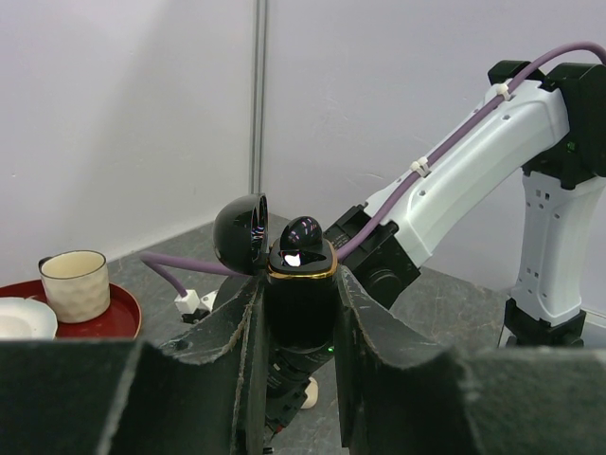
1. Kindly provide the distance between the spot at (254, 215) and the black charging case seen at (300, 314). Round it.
4 centimetres
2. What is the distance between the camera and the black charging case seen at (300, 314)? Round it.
12 centimetres
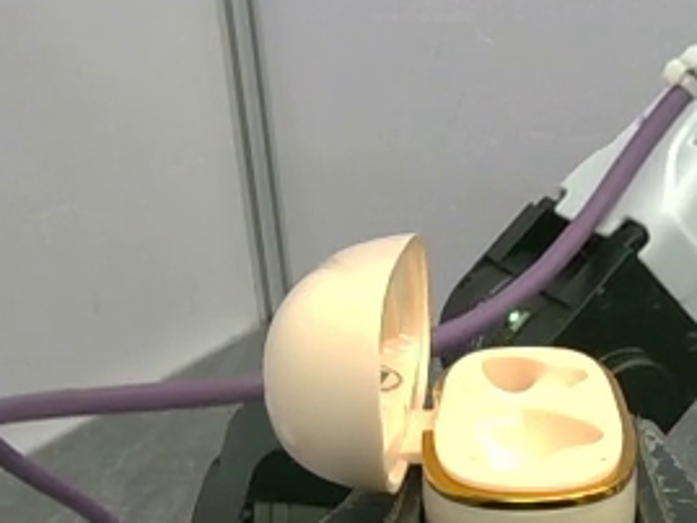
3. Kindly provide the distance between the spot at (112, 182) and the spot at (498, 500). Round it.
90 centimetres
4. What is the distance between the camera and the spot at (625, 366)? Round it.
28 centimetres
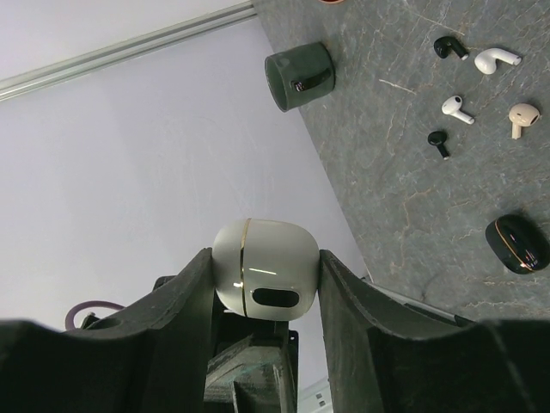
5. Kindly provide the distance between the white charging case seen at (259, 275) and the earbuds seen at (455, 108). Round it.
28 centimetres
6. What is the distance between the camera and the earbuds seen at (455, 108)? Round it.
31 centimetres
